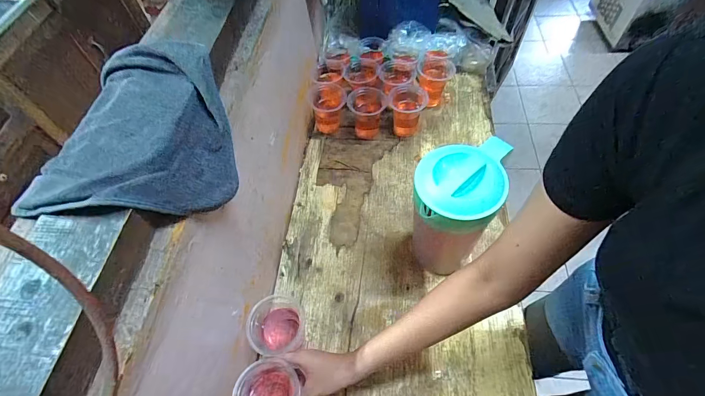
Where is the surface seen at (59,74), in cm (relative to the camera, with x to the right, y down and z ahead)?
(-112.0, -47.3, 132.5)

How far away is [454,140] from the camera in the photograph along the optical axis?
809 millimetres

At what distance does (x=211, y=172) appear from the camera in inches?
15.29

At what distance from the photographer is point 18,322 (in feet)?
0.855

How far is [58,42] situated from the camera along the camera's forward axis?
1307mm

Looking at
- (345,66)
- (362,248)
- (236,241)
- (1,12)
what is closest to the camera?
(236,241)

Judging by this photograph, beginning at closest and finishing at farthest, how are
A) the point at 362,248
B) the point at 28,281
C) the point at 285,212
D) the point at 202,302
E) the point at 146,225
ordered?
the point at 28,281, the point at 146,225, the point at 202,302, the point at 362,248, the point at 285,212

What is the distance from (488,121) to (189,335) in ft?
2.446

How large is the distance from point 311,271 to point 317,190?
185 mm

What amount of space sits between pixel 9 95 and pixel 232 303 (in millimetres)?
1282

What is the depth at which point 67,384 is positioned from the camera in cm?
25.4

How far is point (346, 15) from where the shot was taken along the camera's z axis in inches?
40.74

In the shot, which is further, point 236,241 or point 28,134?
point 28,134

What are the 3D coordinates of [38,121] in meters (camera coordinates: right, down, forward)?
(-1.140, -0.277, 1.260)

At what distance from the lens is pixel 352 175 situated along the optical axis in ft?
2.532

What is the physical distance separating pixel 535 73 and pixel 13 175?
8.162 ft

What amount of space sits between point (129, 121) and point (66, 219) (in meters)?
0.115

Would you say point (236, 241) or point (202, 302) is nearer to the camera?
point (202, 302)

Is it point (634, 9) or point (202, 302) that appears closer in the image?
point (202, 302)

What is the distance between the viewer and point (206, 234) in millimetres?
402

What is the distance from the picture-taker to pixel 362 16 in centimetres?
112.0

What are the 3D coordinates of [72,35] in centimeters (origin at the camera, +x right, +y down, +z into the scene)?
(-109.7, -63.7, 136.1)

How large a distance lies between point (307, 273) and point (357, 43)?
61.0 centimetres
